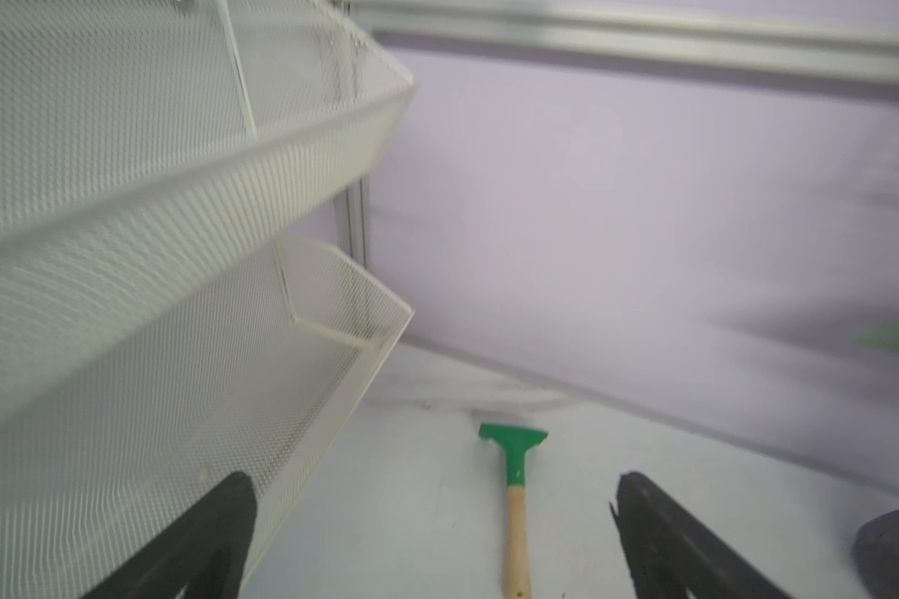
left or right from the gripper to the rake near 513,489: right
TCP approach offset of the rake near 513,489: 17.6 centimetres
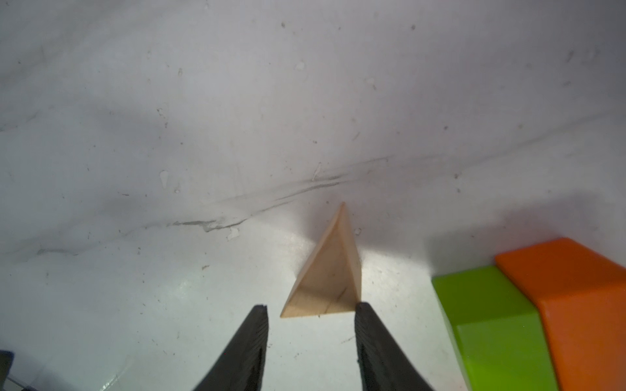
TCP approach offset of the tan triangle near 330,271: 0.9 centimetres
